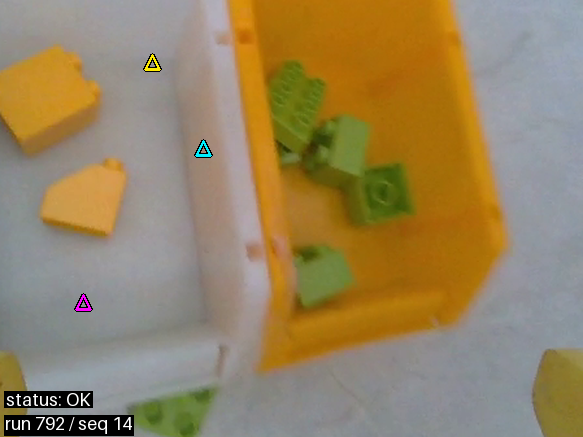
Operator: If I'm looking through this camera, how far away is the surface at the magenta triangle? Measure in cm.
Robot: 24.5 centimeters
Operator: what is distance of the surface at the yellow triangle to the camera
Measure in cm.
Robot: 26.5 centimeters
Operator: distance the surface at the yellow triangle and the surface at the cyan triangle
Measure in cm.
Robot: 6.9 centimeters
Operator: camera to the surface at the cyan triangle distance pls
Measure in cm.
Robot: 23.3 centimeters
